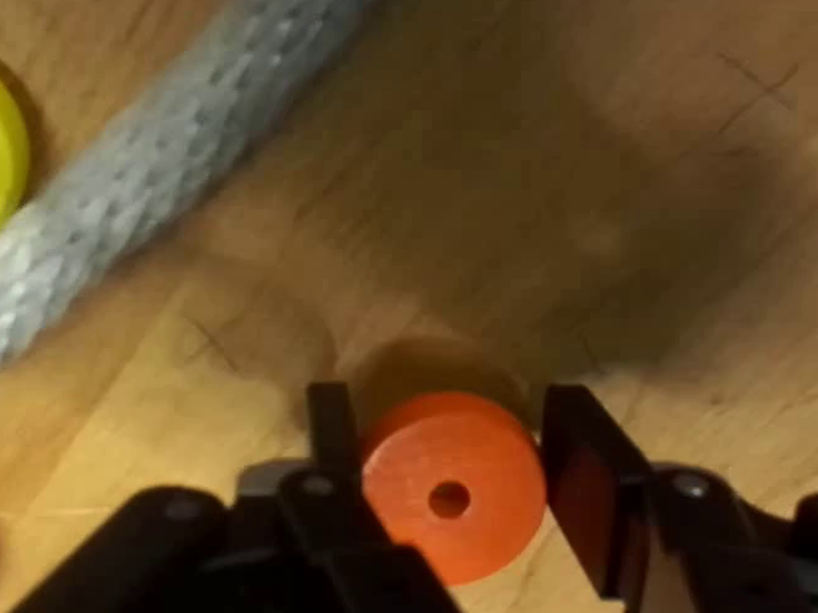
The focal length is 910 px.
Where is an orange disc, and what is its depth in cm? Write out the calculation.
Pixel: (406, 487)
Endpoints: (387, 410), (525, 549)
Apparent size = sqrt((525 - 387)^2 + (549 - 410)^2) = 196 px
True size: about 3.7 cm
Depth = focal length * true size / apparent size = 910 * 3.7 / 196 = 17.2 cm
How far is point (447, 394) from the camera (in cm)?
16.7
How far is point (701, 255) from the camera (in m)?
0.167
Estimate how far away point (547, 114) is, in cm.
15.5
